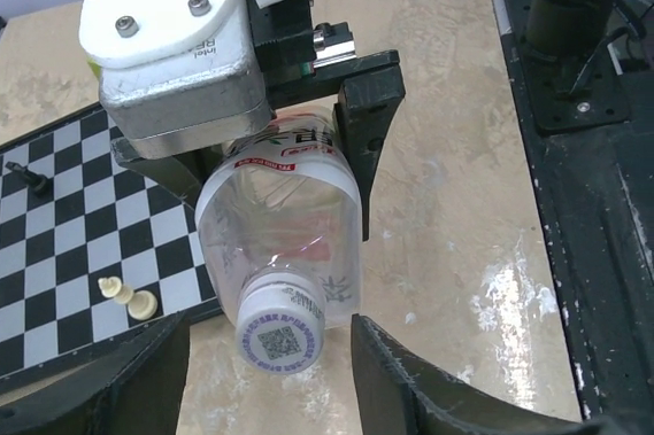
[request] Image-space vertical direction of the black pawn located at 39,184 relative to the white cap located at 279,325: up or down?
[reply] Up.
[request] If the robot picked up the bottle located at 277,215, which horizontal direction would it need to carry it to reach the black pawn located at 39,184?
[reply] Left.
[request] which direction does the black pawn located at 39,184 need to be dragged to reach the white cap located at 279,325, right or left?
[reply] Right.
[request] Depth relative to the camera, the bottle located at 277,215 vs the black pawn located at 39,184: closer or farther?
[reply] Closer.
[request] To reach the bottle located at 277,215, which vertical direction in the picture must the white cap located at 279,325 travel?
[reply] Up.
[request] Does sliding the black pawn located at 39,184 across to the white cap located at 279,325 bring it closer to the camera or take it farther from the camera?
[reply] Closer.
